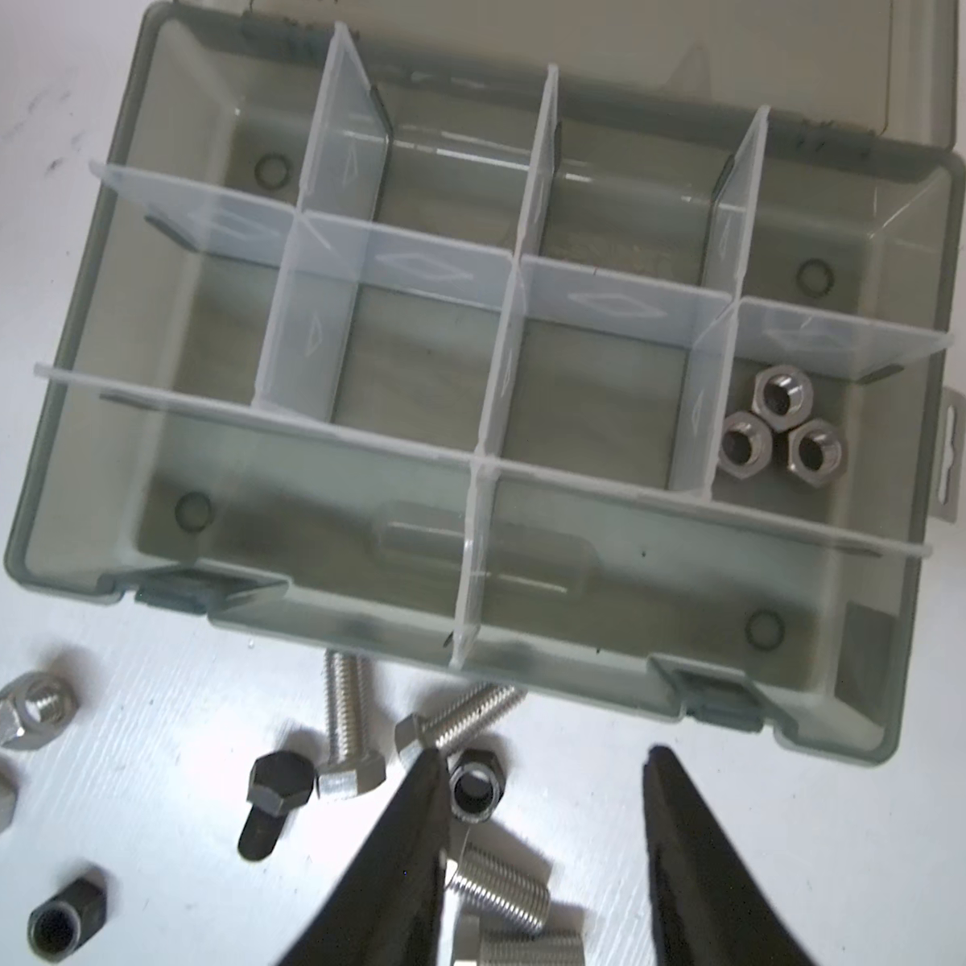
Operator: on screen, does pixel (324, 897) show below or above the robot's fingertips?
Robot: below
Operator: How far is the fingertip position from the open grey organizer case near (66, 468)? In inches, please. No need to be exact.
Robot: roughly 8 in
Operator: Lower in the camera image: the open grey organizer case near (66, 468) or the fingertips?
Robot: the fingertips
